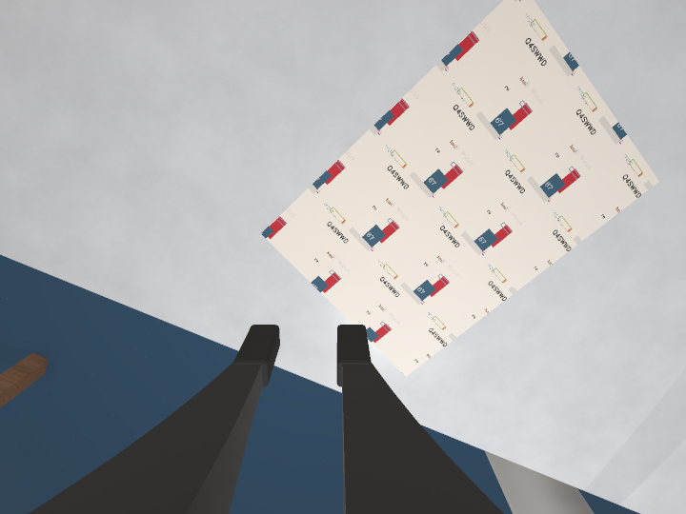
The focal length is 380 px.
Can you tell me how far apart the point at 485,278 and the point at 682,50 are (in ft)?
0.795

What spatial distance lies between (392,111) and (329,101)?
5.4 cm

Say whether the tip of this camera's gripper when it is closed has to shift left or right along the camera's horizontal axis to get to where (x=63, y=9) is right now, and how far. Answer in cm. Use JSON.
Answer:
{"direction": "left", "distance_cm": 21.4}

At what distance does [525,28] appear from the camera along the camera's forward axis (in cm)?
31.1

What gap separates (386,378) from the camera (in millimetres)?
405

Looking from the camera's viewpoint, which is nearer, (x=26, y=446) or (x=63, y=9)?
(x=63, y=9)

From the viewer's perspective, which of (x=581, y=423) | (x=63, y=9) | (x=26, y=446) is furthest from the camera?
(x=26, y=446)

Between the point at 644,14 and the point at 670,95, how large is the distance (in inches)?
2.73

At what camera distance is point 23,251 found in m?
0.369

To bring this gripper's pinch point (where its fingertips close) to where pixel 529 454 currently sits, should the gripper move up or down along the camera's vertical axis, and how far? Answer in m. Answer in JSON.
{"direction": "down", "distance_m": 0.195}

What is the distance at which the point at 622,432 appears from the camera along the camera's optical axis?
0.422 m

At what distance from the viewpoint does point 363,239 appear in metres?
0.362

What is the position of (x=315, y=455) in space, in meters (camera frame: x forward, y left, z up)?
(1.542, 0.109, -0.796)

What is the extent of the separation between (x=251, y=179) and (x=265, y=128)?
4.7 centimetres

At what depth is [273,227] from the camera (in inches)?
14.16

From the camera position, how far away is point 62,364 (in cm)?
143.3

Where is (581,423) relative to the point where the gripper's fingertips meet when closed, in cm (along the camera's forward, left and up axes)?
(28.9, -27.1, -15.4)

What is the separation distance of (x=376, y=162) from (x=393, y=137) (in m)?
0.025

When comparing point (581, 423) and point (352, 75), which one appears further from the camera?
point (581, 423)

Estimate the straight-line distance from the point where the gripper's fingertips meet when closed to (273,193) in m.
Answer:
0.242

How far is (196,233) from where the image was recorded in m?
0.362

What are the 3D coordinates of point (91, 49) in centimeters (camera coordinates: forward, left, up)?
(31.8, 20.8, 17.2)

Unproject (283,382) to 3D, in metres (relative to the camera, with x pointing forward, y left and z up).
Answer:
(1.446, 0.224, -0.471)

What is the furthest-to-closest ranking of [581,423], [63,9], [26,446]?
[26,446], [581,423], [63,9]

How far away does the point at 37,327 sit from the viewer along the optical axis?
4.564 ft

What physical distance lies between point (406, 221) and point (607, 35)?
21.8 centimetres

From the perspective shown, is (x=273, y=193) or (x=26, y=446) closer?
(x=273, y=193)
